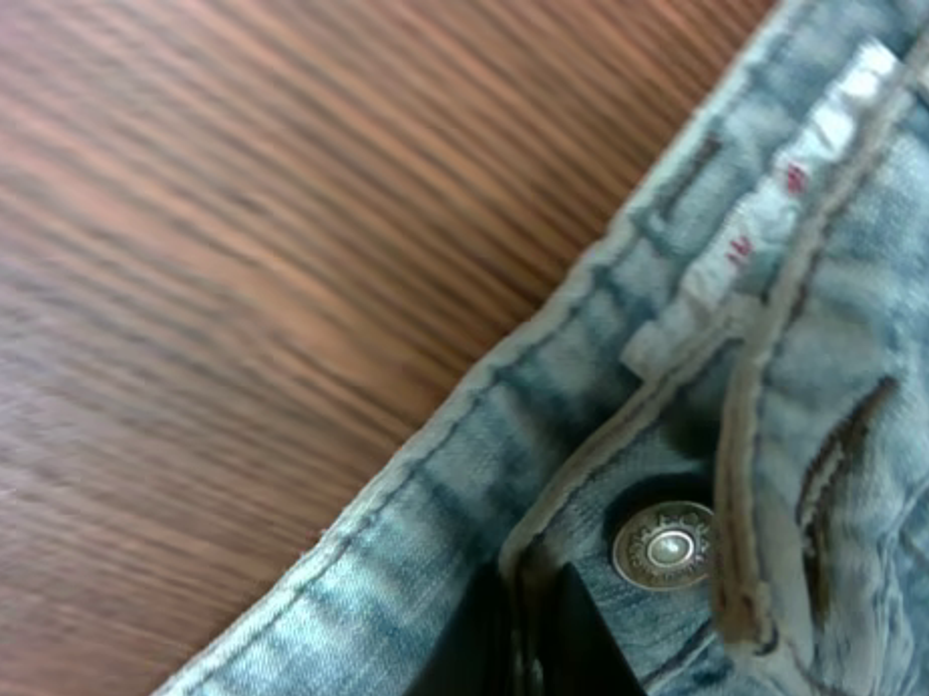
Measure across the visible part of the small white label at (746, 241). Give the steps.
Real size: about 5.7 cm
Edges: (641, 377), (891, 55)
Apparent size = sqrt((891 - 641)^2 + (377 - 55)^2) = 408 px
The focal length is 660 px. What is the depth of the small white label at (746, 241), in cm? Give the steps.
Depth = focal length * real size / apparent size = 660 * 5.7 / 408 = 9.2 cm
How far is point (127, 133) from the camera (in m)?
0.073
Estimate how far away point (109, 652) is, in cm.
9.2
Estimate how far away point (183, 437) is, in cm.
8.5
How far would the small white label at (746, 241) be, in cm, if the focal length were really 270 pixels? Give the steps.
Depth = focal length * real size / apparent size = 270 * 5.7 / 408 = 3.8 cm
